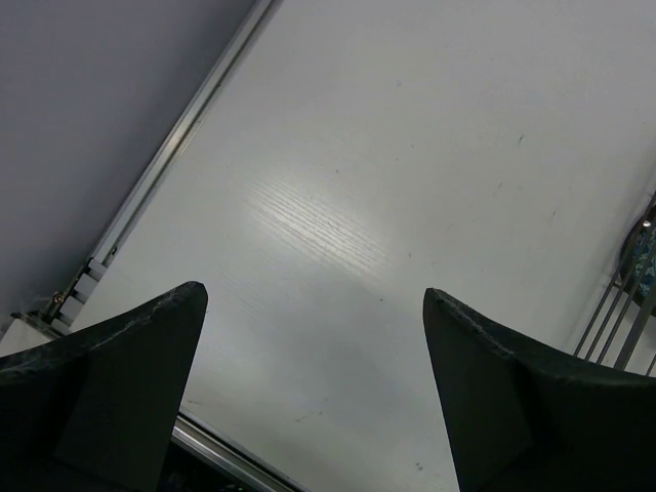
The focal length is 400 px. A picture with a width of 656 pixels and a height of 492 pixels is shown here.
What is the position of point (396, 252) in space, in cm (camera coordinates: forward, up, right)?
(42.2, -0.3, 7.1)

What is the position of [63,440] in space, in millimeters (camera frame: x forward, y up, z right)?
(72, -34, -48)

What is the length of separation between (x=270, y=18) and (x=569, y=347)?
0.474m

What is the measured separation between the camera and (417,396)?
0.414 meters

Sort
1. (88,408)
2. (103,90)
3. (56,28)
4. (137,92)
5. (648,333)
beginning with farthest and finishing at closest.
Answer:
1. (648,333)
2. (137,92)
3. (103,90)
4. (56,28)
5. (88,408)

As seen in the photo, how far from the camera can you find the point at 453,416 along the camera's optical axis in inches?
4.42

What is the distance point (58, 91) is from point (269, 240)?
218 millimetres

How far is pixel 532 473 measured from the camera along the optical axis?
7.2 centimetres

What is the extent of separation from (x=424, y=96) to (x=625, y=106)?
0.213 meters

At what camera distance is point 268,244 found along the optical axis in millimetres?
425

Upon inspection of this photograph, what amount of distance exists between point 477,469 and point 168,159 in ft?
1.413

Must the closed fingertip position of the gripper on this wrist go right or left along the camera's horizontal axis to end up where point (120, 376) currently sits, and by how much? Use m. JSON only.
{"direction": "left", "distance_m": 0.042}

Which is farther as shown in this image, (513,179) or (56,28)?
(513,179)

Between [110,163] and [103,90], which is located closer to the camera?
[103,90]

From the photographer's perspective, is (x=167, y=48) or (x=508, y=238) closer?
(x=167, y=48)

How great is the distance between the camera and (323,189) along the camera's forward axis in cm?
42.7

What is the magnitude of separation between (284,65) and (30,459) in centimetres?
43.6

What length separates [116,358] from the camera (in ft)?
0.294

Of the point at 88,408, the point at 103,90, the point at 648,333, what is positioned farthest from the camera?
the point at 648,333

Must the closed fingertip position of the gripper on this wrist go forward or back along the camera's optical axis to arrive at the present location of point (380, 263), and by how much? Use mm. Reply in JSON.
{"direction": "forward", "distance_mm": 272}

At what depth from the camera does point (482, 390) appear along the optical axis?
9.1 cm

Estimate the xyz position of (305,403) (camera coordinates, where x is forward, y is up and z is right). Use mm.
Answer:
(417, -159, -23)

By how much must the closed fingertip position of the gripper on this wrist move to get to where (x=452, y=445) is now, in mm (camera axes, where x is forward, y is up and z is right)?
(-36, -39, 41)

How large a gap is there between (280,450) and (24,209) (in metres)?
0.331

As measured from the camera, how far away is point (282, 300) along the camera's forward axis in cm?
42.2

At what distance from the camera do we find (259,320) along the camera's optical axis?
421 mm

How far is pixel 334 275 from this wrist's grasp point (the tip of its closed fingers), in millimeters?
273
